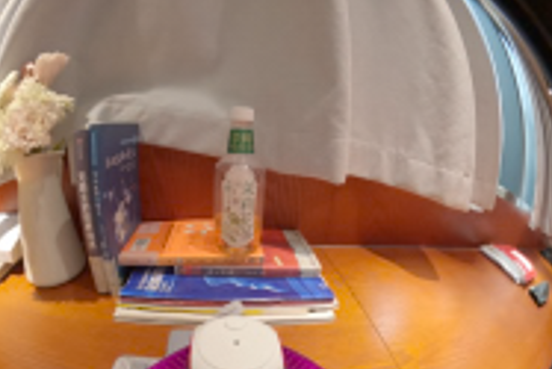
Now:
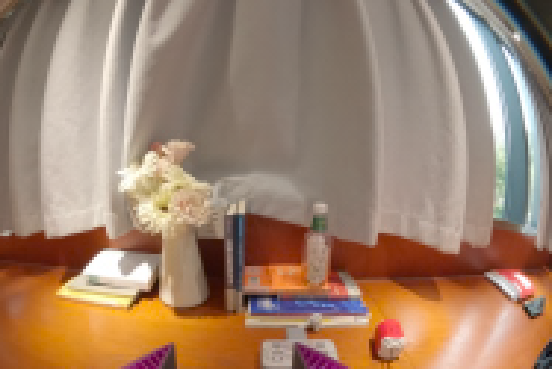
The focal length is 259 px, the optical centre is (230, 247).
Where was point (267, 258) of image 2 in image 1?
[173, 211]
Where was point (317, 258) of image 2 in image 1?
[237, 200]
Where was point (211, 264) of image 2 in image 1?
hidden
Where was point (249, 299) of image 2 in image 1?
[130, 274]
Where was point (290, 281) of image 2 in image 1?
[200, 245]
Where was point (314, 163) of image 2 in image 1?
[243, 68]
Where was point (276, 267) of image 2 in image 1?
[184, 223]
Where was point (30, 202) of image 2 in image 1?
out of view
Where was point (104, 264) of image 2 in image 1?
out of view
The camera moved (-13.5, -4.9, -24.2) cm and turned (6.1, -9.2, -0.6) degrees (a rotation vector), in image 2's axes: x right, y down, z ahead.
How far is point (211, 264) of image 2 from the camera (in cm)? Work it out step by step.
Same point in image 1: hidden, so can't triangulate
Depth by eye ≈ 76.4 cm
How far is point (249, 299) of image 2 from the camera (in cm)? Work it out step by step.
Same point in image 1: (130, 274)
Lens distortion: too large to triangulate
Depth by eye ≈ 60.9 cm
